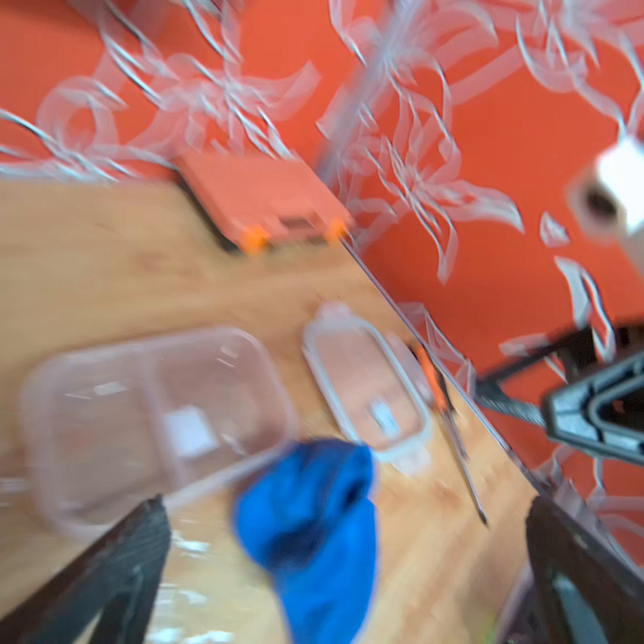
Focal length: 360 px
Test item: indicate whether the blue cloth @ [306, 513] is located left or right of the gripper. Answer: left
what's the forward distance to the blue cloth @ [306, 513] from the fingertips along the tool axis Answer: 15.7 centimetres
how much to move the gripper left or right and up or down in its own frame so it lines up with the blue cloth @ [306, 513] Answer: 3.0 centimetres left; 21.9 centimetres down
